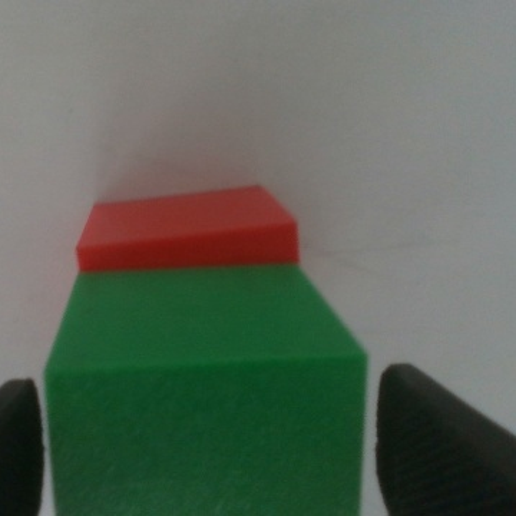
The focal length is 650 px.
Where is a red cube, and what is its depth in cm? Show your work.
Pixel: (185, 228)
Edges: (82, 233), (296, 223)
Apparent span = sqrt((296 - 82)^2 + (233 - 223)^2) = 214 px
Real span: about 5.4 cm
Distance from the camera = focal length * real span / apparent span = 650 * 5.4 / 214 = 16.4 cm
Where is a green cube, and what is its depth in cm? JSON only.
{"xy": [207, 387], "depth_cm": 9.6}
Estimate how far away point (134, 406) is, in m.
0.09
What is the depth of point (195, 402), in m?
0.10
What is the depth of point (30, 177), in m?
0.18
